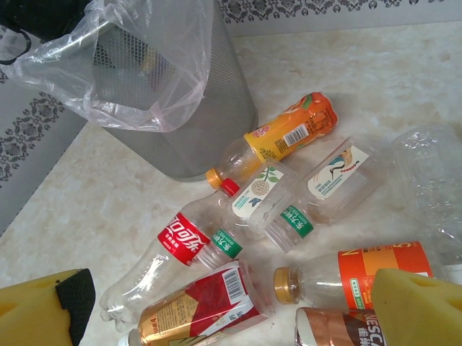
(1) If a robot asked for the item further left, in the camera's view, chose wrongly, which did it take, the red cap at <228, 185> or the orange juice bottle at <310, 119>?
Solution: The orange juice bottle.
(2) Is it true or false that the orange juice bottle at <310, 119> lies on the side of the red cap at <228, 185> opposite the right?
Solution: False.
